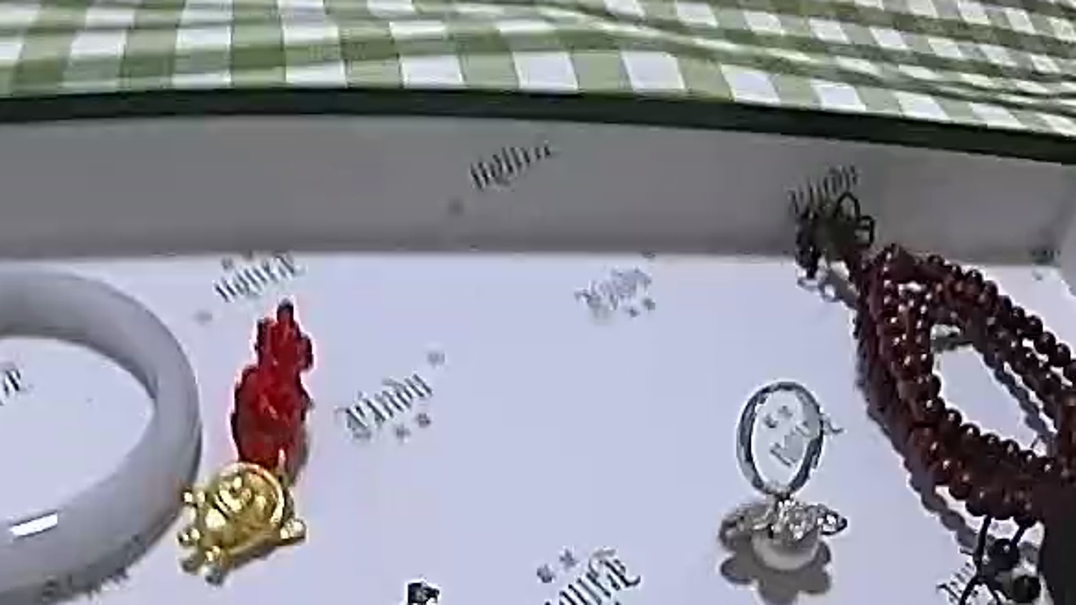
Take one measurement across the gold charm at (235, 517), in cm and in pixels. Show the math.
True size ≈ 2.0 cm
Opposite edges: (178, 545), (291, 490)
Size in pixels = sqrt((291 - 178)^2 + (545 - 490)^2) = 126 px
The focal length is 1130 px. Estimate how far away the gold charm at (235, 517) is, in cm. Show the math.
Distance from the camera = focal length * true size / size in pixels = 1130 * 2.0 / 126 = 17.9 cm
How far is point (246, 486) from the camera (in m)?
0.17
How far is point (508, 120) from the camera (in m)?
0.22
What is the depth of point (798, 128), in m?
0.23
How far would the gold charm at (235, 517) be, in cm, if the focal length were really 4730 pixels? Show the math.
Distance from the camera = focal length * true size / size in pixels = 4730 * 2.0 / 126 = 75.1 cm
